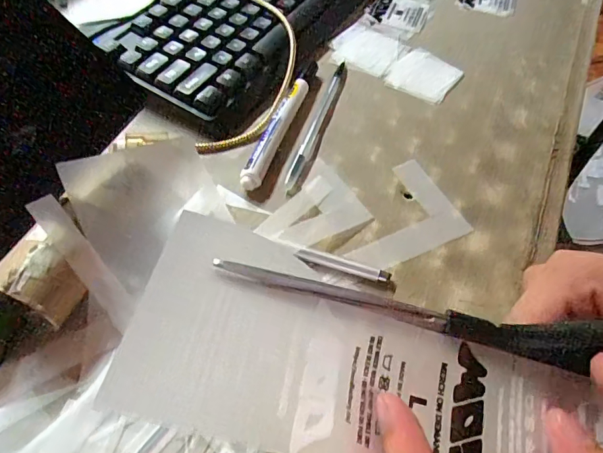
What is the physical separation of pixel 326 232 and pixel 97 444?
0.170 metres

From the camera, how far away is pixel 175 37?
1.198 ft

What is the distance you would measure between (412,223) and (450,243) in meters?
0.028

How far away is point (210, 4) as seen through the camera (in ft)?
1.278

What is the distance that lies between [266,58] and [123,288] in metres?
0.223

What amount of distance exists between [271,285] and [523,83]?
0.346 metres

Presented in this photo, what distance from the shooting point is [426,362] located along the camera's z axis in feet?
0.499

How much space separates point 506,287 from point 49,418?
263mm

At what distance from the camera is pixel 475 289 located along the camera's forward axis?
269 millimetres

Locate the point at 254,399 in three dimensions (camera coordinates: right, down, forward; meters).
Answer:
(-0.014, 0.052, 0.132)

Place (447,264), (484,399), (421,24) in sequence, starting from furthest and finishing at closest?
1. (421,24)
2. (447,264)
3. (484,399)

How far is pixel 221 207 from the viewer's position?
287 millimetres

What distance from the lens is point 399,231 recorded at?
292 mm

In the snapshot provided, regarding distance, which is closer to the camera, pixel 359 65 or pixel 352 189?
pixel 352 189

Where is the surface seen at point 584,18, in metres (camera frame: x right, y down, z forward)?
(0.288, -0.212, 0.449)

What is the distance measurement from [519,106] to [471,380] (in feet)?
0.948

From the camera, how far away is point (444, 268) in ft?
0.906

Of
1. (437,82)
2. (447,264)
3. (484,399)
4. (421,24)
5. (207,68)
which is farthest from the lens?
(421,24)

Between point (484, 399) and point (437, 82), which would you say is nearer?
point (484, 399)

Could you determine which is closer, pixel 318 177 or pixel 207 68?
pixel 318 177

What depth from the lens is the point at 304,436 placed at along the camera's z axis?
0.427 feet

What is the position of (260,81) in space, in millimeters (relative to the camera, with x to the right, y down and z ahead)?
(-33, -118, 359)

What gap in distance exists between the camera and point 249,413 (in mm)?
129
